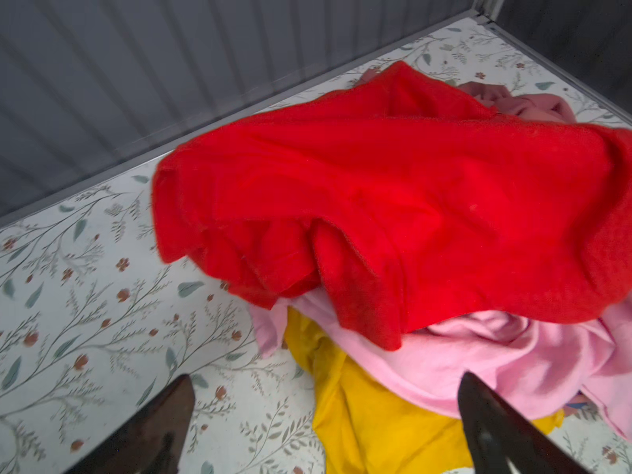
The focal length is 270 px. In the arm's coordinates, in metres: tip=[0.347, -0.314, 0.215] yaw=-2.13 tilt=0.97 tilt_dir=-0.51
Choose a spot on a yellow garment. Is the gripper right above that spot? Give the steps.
Yellow garment: at (381, 435)
Spot straight below the gripper: (333, 391)
Gap right in the picture ≈ 0.035 m
Gap up in the picture ≈ -0.028 m
Picture right, in the arm's axes = (cos(yaw), sin(yaw)) = (cos(-2.13), sin(-2.13)) = (-0.531, -0.848)
Picture up, in the arm's axes = (-sin(yaw), cos(yaw)) = (0.848, -0.531)
Move = gap right × picture right + gap up × picture up = 0.035 × (-0.531, -0.848) + (-0.028) × (0.848, -0.531) = (-0.042, -0.015) m
Target = tip + move = (0.347, -0.314) + (-0.042, -0.015) = (0.305, -0.329) m
Length of the move = √((-0.042)² + (-0.015)²) = 0.045 m
Lined up (within 0.02 m)? 0.045 ≥ 0.02, so no
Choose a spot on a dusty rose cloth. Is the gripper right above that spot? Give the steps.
Dusty rose cloth: at (544, 107)
Spot straight below the gripper: (333, 391)
Gap right in the picture ≈ 0.244 m
Gap up in the picture ≈ 0.261 m
Picture right, in the arm's axes = (cos(yaw), sin(yaw)) = (cos(-2.13), sin(-2.13)) = (-0.531, -0.848)
Picture up, in the arm's axes = (-sin(yaw), cos(yaw)) = (0.848, -0.531)
Move = gap right × picture right + gap up × picture up = 0.244 × (-0.531, -0.848) + 0.261 × (0.848, -0.531) = (0.092, -0.346) m
Target = tip + move = (0.347, -0.314) + (0.092, -0.346) = (0.439, -0.660) m
Length of the move = √(0.092² + (-0.346)²) = 0.358 m
Lined up (within 0.02 m)? 0.358 ≥ 0.02, so no
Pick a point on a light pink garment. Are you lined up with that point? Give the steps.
Light pink garment: at (539, 361)
Spot straight below the gripper: (333, 391)
Gap right in the picture ≈ 0.152 m
Gap up in the picture ≈ 0.017 m
Picture right, in the arm's axes = (cos(yaw), sin(yaw)) = (cos(-2.13), sin(-2.13)) = (-0.531, -0.848)
Picture up, in the arm's axes = (-sin(yaw), cos(yaw)) = (0.848, -0.531)
Move = gap right × picture right + gap up × picture up = 0.152 × (-0.531, -0.848) + 0.017 × (0.848, -0.531) = (-0.066, -0.138) m
Target = tip + move = (0.347, -0.314) + (-0.066, -0.138) = (0.281, -0.452) m
Length of the move = √((-0.066)² + (-0.138)²) = 0.153 m
Lined up (within 0.02 m)? 0.153 ≥ 0.02, so no
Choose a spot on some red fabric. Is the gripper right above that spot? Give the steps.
Red fabric: at (384, 191)
Spot straight below the gripper: (333, 391)
Gap right in the picture ≈ 0.036 m
Gap up in the picture ≈ 0.099 m
Picture right, in the arm's axes = (cos(yaw), sin(yaw)) = (cos(-2.13), sin(-2.13)) = (-0.531, -0.848)
Picture up, in the arm's axes = (-sin(yaw), cos(yaw)) = (0.848, -0.531)
Move = gap right × picture right + gap up × picture up = 0.036 × (-0.531, -0.848) + 0.099 × (0.848, -0.531) = (0.065, -0.083) m
Target = tip + move = (0.347, -0.314) + (0.065, -0.083) = (0.412, -0.397) m
Length of the move = √(0.065² + (-0.083)²) = 0.105 m
Lined up (within 0.02 m)? 0.105 ≥ 0.02, so no
